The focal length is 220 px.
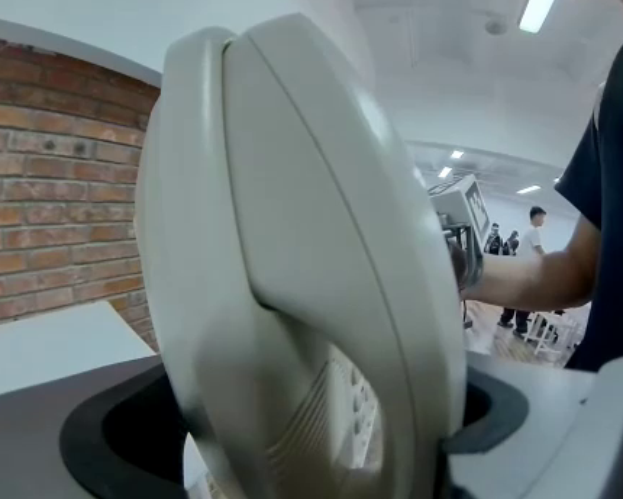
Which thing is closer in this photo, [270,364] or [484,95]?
[270,364]

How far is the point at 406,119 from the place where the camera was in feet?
7.770

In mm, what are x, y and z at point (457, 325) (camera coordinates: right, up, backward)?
(39, -21, -52)

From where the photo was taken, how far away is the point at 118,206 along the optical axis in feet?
1.734

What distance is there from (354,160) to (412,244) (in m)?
0.023

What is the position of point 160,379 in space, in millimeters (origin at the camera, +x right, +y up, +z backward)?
(-52, -46, -61)

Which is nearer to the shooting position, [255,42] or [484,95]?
[255,42]

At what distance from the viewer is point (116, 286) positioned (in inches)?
22.11

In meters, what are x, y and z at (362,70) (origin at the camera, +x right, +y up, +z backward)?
(0.561, 1.895, -1.906)

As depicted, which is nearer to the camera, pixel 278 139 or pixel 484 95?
pixel 278 139

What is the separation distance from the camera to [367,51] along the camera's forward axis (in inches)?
76.90

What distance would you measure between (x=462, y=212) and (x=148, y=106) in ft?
2.796

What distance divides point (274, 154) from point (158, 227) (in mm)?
39

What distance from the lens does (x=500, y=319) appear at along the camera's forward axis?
251.9cm

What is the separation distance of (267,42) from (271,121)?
28mm

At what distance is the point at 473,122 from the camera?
6.777ft

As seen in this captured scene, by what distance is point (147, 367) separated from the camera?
64 millimetres

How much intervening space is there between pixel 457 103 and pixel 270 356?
3.257 metres

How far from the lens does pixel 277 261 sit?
56mm

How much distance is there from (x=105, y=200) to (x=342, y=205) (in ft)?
2.505

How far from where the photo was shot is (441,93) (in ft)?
7.050
